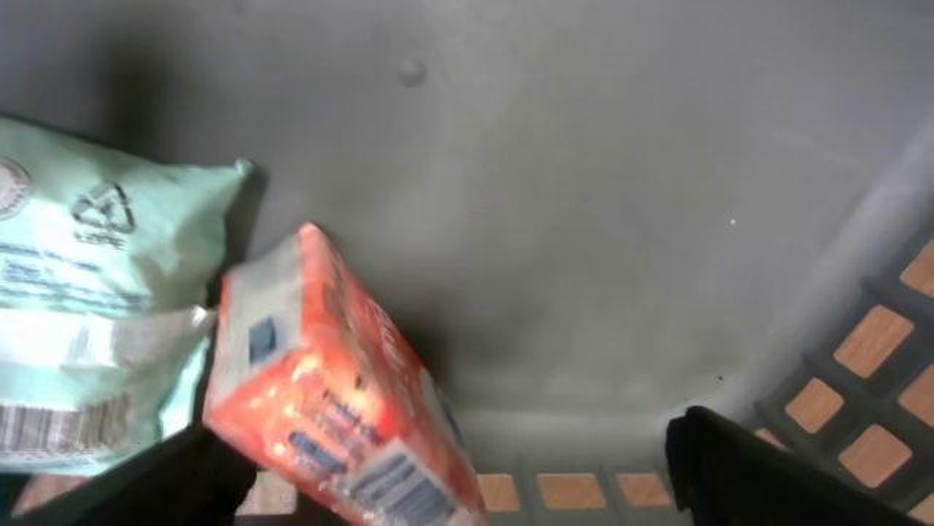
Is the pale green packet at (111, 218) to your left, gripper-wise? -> yes
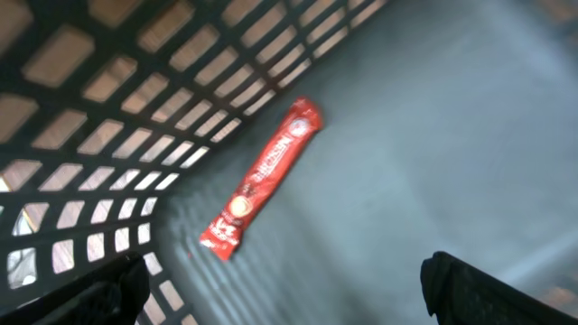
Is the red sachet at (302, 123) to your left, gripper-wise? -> no
